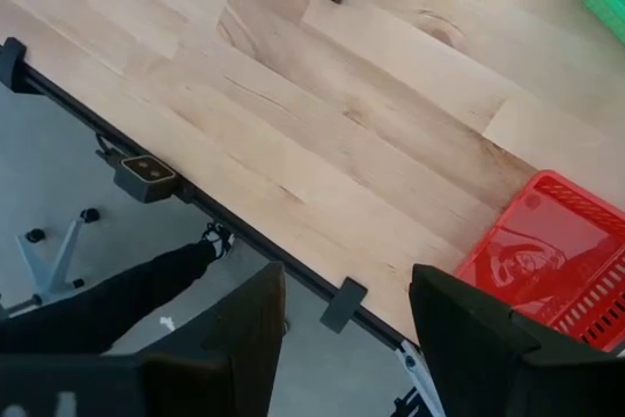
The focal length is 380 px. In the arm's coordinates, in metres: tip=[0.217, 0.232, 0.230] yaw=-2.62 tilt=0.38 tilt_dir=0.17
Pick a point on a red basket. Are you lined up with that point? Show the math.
Red basket: pixel (567, 260)
Going straight down, the gripper lands at: (424, 170)
Error right in the image ≈ 0.120 m
Error up in the image ≈ -0.069 m
Image right, in the arm's axes = (cos(yaw), sin(yaw)) = (cos(-2.62), sin(-2.62)) = (-0.867, -0.498)
Image up, in the arm's axes = (-sin(yaw), cos(yaw)) = (0.498, -0.867)
Move = error right × image right + error up × image up = 0.120 × (-0.867, -0.498) + (-0.069) × (0.498, -0.867) = (-0.138, 0.000) m
New position = tip + move = (0.217, 0.232) + (-0.138, 0.000) = (0.079, 0.232) m
Length of the move = √((-0.138)² + 0.000²) = 0.138 m
Lined up (within 0.02 m)? 0.138 ≥ 0.02, so no
